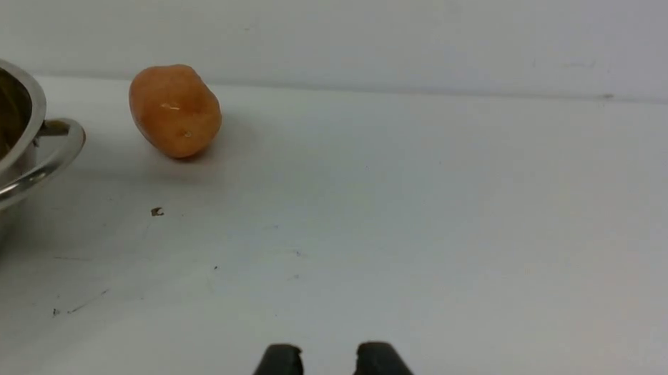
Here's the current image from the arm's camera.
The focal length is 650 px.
Q: which is deeper point (120, 56) or point (579, 226)
A: point (120, 56)
Q: Depth to point (201, 6), please. Measure in mm.
A: 494
Q: In this picture, how far from the camera is point (286, 75) in mm?
A: 527
Q: Which one is more in the foreground, point (260, 31) or point (413, 301)?
A: point (413, 301)
Q: Can you estimate how far point (413, 301) is from point (579, 226) in mm?
A: 126
Q: Find the distance between point (19, 49) and the camera. Measure in mm.
A: 529
